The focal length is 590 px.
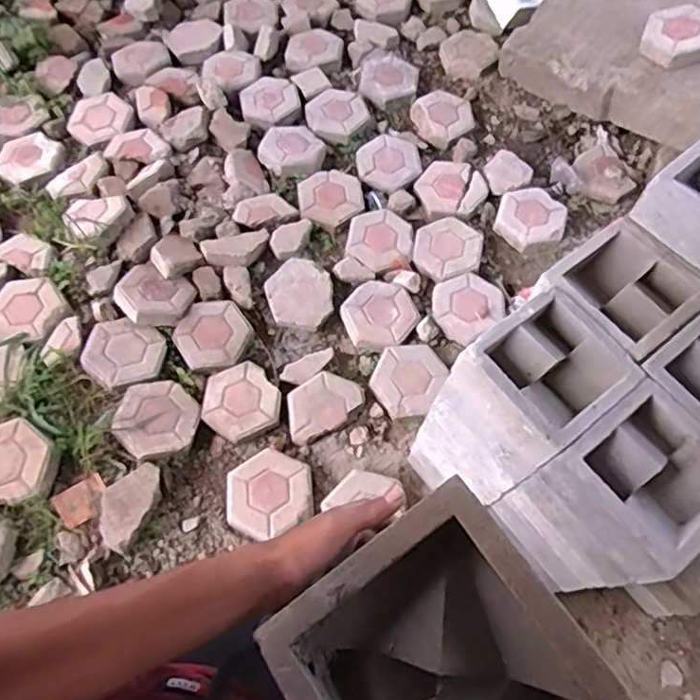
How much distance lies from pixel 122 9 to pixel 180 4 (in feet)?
0.730

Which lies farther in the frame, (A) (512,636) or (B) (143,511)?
(B) (143,511)

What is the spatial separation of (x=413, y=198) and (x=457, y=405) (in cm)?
99.9

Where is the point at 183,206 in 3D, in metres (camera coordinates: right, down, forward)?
(-0.509, -0.440, 1.778)

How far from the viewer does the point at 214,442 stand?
1.502m

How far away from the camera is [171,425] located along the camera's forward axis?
1481 millimetres

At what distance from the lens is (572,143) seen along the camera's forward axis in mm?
1976

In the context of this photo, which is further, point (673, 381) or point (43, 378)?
point (43, 378)

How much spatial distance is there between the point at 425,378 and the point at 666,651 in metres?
0.820

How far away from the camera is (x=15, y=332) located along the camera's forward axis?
1.545 m

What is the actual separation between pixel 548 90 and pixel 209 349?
1429 millimetres

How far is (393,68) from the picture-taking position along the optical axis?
2075mm

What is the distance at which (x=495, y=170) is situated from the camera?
6.220ft

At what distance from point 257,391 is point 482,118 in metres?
1.212

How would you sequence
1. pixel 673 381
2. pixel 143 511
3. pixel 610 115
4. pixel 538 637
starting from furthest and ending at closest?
1. pixel 610 115
2. pixel 143 511
3. pixel 673 381
4. pixel 538 637

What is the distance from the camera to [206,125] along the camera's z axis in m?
1.916

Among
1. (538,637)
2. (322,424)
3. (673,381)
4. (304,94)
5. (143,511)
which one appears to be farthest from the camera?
(304,94)

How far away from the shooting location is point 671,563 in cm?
78.1

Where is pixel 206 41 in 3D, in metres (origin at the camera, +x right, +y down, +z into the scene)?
(-0.523, -1.122, 2.093)

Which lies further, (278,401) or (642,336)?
(278,401)

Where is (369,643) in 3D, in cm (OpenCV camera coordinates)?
(1.5, 22.8, 47.1)

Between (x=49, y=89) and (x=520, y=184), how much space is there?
5.251 feet

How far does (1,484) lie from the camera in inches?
53.50
